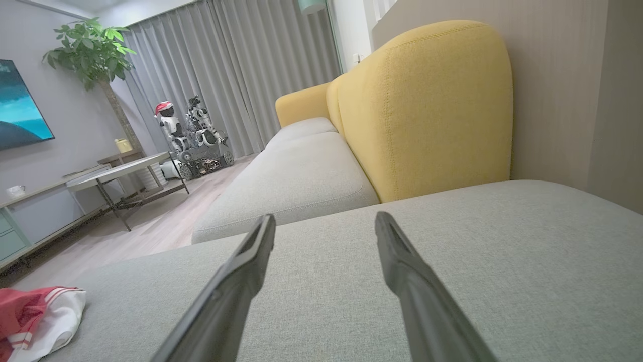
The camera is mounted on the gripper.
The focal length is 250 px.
Depth estimate for pixel (515, 309), please.
22 cm
Which is farther out, pixel (221, 104) or pixel (66, 127)?
Pixel (221, 104)
What depth would a depth sensor at the camera report for pixel (318, 248)?
38 cm
